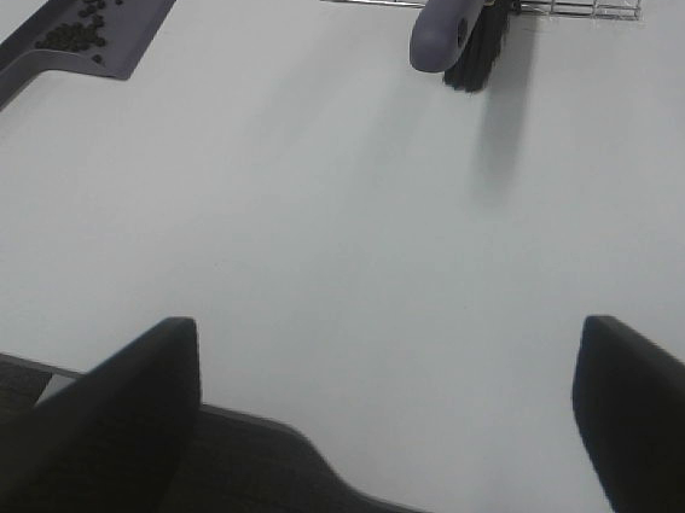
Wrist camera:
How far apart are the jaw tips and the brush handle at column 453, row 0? 26.4cm
